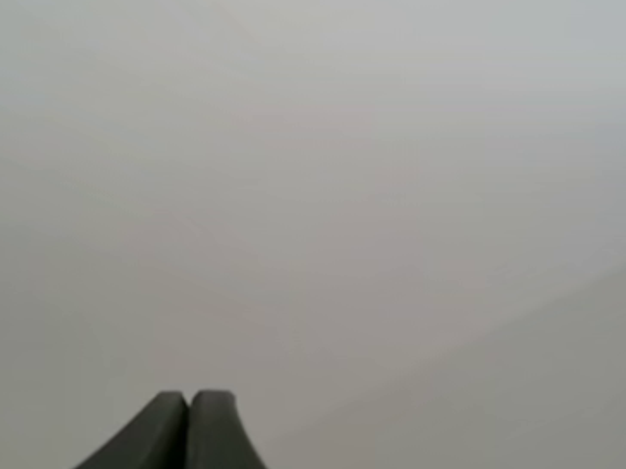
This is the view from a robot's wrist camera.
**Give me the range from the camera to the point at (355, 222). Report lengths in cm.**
38.7

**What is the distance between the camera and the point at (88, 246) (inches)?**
14.6

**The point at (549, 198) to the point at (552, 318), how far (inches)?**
2.9

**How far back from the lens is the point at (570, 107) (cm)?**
39.1

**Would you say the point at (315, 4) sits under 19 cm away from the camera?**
nope

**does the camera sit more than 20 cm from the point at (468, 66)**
yep

